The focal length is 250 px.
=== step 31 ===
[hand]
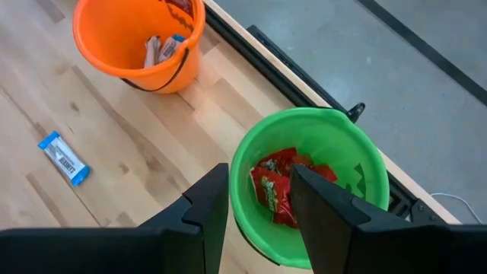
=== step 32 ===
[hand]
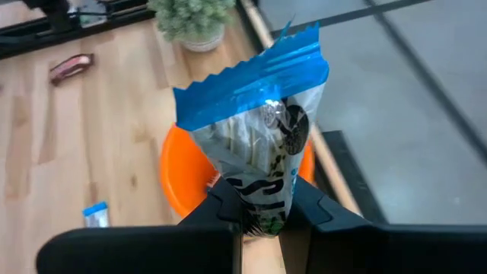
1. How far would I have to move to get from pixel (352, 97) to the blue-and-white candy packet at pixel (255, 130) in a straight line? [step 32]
Roughly 1.491 meters.
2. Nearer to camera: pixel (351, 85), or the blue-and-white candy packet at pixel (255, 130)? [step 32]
The blue-and-white candy packet at pixel (255, 130).
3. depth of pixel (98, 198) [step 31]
Roughly 0.390 meters.
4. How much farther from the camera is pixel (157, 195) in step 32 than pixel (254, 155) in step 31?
0.072 meters.
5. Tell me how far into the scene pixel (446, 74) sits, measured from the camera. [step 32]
Roughly 1.433 meters.
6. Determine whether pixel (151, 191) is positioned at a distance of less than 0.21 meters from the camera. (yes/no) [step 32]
No.
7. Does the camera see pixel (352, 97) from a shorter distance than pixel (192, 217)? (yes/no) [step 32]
No.
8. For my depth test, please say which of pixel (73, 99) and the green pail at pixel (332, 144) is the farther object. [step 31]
Pixel (73, 99).
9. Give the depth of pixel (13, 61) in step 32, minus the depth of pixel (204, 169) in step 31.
0.133 meters.
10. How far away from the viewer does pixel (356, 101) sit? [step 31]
Roughly 1.289 meters.
